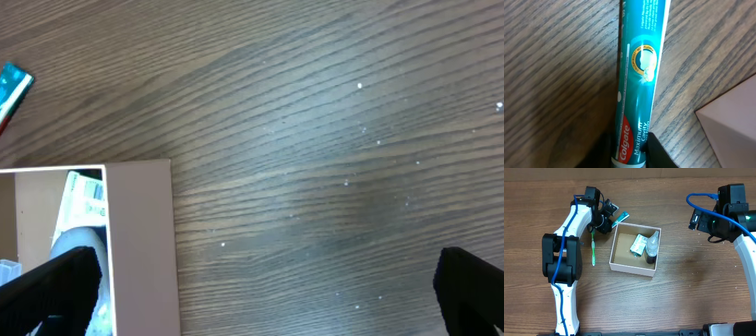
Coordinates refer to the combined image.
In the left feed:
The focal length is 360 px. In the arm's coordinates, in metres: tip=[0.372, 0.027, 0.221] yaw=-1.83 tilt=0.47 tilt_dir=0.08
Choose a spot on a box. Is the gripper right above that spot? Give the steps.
Box: at (139, 237)
Spot straight below the gripper: (305, 181)
Offset right in the picture: about -0.129 m
Offset up in the picture: about -0.044 m
Picture right, in the arm's axes = (cos(yaw), sin(yaw)) = (cos(-1.83), sin(-1.83)) = (-0.256, -0.967)
Picture up, in the arm's axes = (-sin(yaw), cos(yaw)) = (0.967, -0.256)
Move = offset right * picture right + offset up * picture up = -0.129 * (-0.256, -0.967) + (-0.044) * (0.967, -0.256) = (-0.010, 0.136) m
Goal = tip + move = (0.372, 0.027) + (-0.010, 0.136) = (0.362, 0.163) m
Distance to move = sqrt((-0.010)^2 + 0.136^2) = 0.136 m
Lined up (within 0.02 m)? 0.136 >= 0.02, so no
